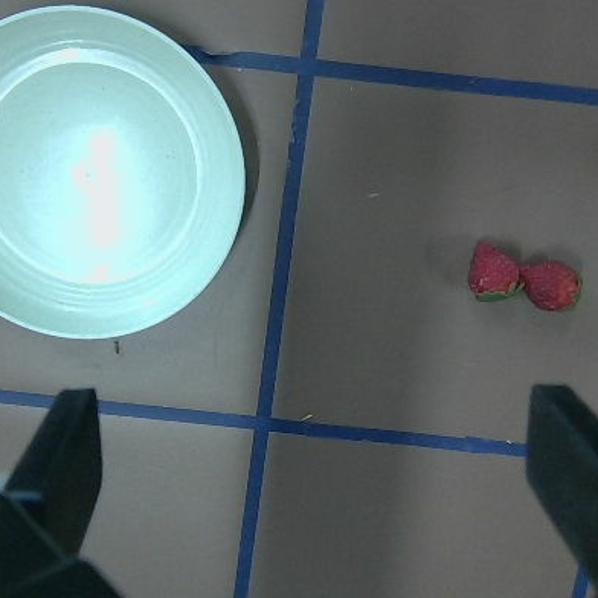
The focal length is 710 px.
<question>Which way should the pale mint plate at pixel 77,167 slide to reach the nearer side edge of the photo, right or left? Format: JSON</question>
<answer>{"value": "left"}</answer>
<question>Would the gripper need to open less wide for the pale mint plate at pixel 77,167 than for the red strawberry at pixel 495,270? Format: JSON</question>
<answer>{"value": "no"}</answer>
<question>Sweeping sideways from the photo's centre, which direction gets you to the pale mint plate at pixel 77,167 before you hit the edge, left or right? Format: JSON</question>
<answer>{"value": "left"}</answer>
